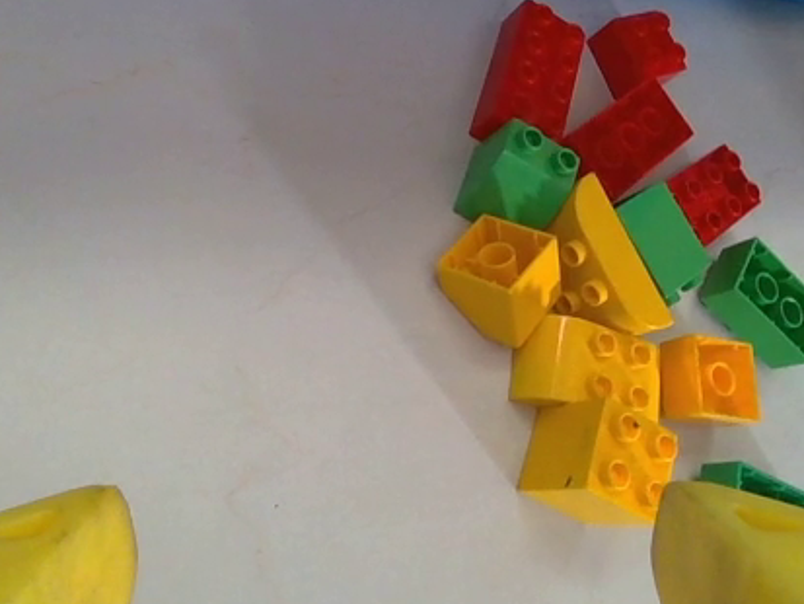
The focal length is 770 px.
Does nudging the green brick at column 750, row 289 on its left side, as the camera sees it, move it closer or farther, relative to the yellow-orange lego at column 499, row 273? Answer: farther
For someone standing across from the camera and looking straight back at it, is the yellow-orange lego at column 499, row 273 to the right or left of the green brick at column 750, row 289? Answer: right
